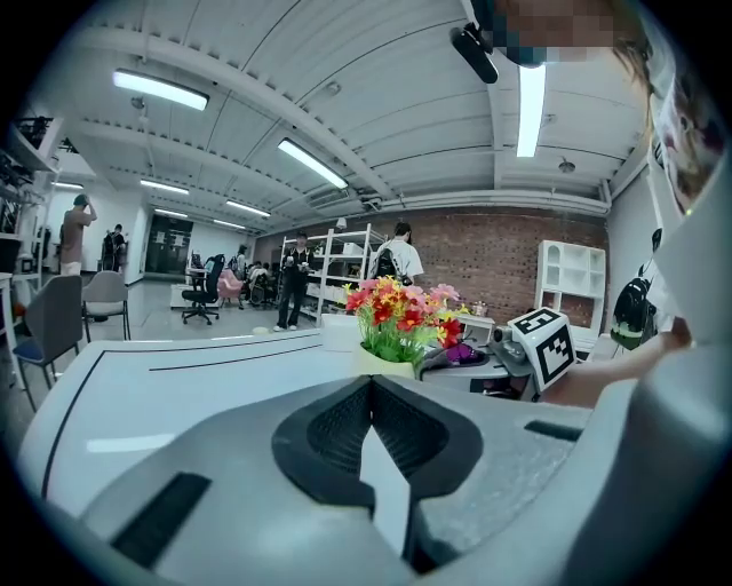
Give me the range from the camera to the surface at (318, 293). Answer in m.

It's about 3.64 m away.

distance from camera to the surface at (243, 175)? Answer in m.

The depth is 2.69 m.

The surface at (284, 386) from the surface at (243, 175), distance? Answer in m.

I get 4.26 m.

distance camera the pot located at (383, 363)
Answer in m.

The camera is 0.22 m from the pot located at (383, 363).

